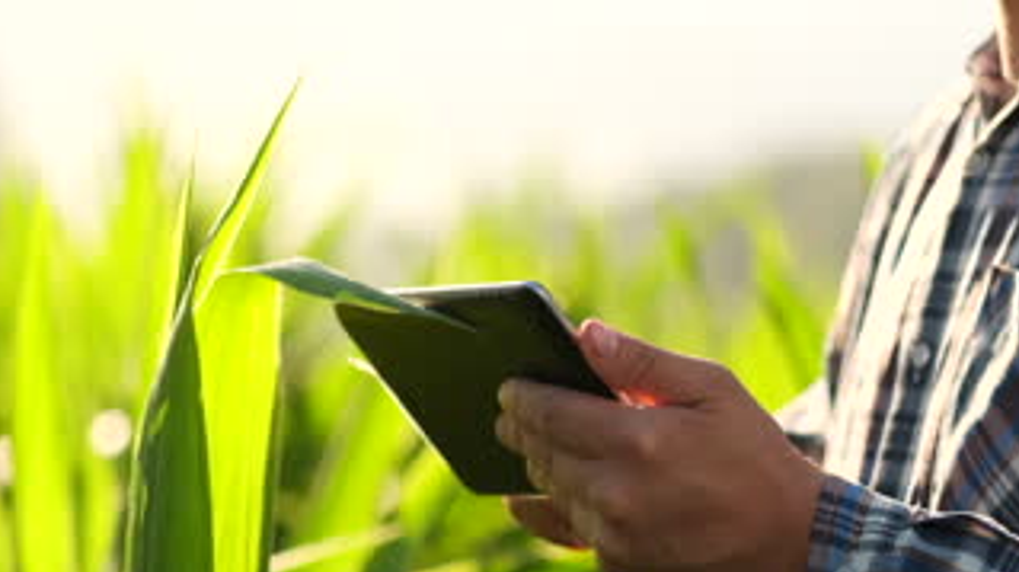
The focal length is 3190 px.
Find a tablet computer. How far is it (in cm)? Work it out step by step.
Position in the image: (471, 369)
Edge pixels: (337, 308), (611, 397)
Span in pixels = √((611 − 337)² + (397 − 308)²) = 288 px
True span ≈ 12.3 cm
Depth = focal length × true span / span in pixels = 3190 × 12.3 / 288 = 136.2 cm
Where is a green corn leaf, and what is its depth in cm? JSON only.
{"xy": [46, 468], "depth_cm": 163.5}
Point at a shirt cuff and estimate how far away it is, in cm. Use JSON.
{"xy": [848, 560], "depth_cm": 131.4}
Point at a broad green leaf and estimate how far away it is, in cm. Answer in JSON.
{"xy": [161, 353], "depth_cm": 138.1}
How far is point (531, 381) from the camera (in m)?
1.343
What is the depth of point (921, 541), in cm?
131.4
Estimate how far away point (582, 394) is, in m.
1.323
